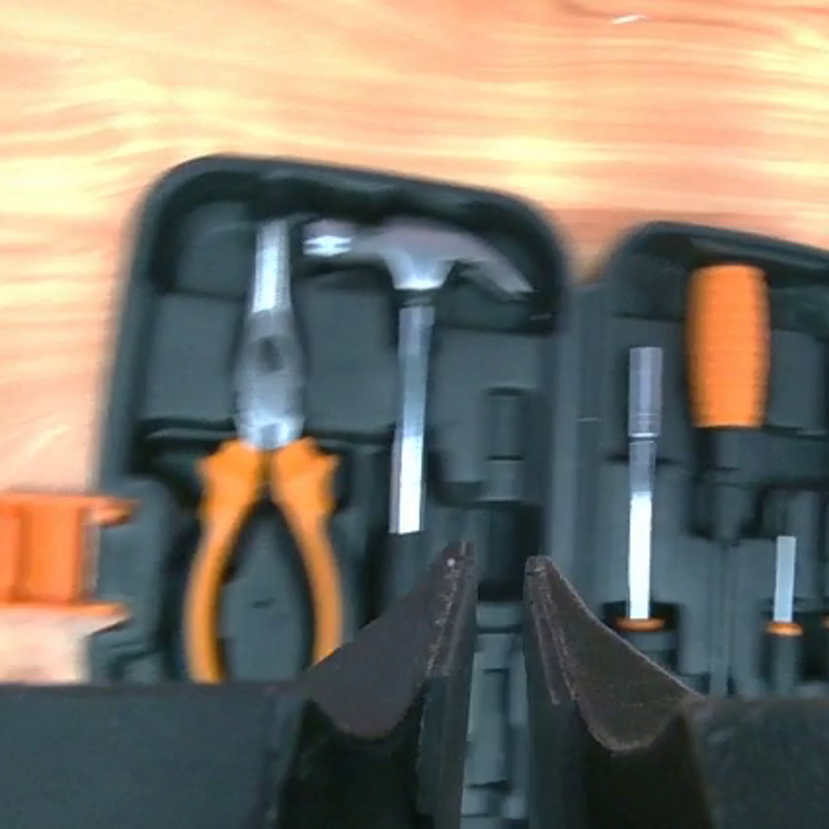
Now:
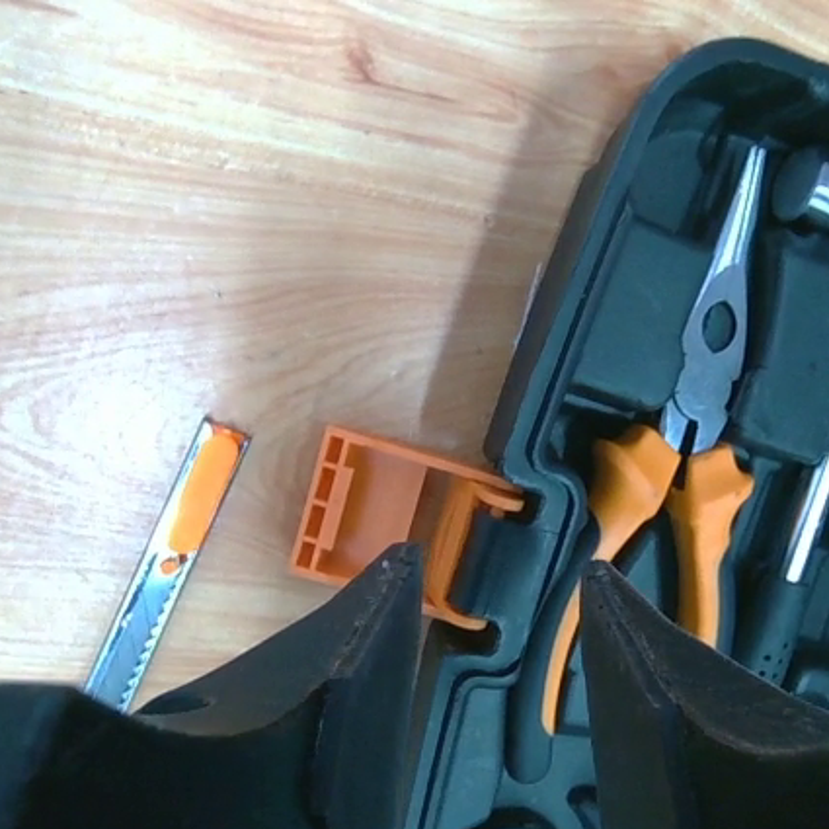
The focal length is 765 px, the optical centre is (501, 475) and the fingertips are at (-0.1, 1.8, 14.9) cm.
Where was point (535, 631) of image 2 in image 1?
[168, 607]
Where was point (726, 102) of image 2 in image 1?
[248, 198]
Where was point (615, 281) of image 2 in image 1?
[159, 341]
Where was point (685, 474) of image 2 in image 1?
[268, 466]
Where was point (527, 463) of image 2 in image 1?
[124, 482]
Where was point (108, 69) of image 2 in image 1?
out of view
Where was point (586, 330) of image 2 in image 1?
[141, 380]
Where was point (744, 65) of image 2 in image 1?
[213, 174]
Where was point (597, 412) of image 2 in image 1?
[191, 438]
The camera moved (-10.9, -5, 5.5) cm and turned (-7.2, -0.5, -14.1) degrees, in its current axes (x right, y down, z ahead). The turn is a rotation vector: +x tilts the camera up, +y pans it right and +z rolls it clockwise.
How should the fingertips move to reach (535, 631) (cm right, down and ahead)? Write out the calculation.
In image 1: (168, 607)
Lens distortion: small
With the camera's turn undone = (168, 607) rotated by (7.2, 0.5, 14.1) degrees = (168, 427)
Disparity in x = 168 - 535 = -367 px
Pixels from centre = 168 - 501 = -333 px
Depth = (focal length * move right - pixels from centre * move ahead) / disparity = (765 * (-10.9) - (-333) * 5.5) / (-367) = (-8338.5 - (-1831.5)) / (-367) = -6507 / (-367) = 17.7 cm
Right of the camera = (x - centre x) * depth / focal length = (535 - 501) * 17.7 / 765 = 0.8 cm
Down from the camera = (y - centre y) * depth / focal length = (631 - 475) * 17.7 / 765 = 3.6 cm
From the fingertips = (right, down, depth) - fingertips = (0.8, 3.6, 17.7) - (-0.1, 1.8, 14.9) = (0.9, 1.8, 2.8) cm
If I closed now, would that point be between the fingertips? no
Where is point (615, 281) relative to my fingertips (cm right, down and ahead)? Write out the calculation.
In image 1: (159, 341)
Lens distortion: small
With the camera's turn undone = (159, 341) rotated by (7.2, 0.5, 14.1) degrees = (211, 158)
Disparity in x = 211 - 615 = -404 px
Pixels from centre = 211 - 501 = -290 px
Depth = (focal length * move right - pixels from centre * move ahead) / disparity = (765 * (-10.9) - (-290) * 5.5) / (-404) = (-8338.5 - (-1595)) / (-404) = -6743.5 / (-404) = 16.7 cm
Right of the camera = (x - centre x) * depth / focal length = (615 - 501) * 16.7 / 765 = 2.5 cm
Down from the camera = (y - centre y) * depth / focal length = (281 - 475) * 16.7 / 765 = -4.2 cm
From the fingertips = (right, down, depth) - fingertips = (2.5, -4.2, 16.7) - (-0.1, 1.8, 14.9) = (2.6, -6.0, 1.8) cm
If I closed now, would that point be between the fingertips? no
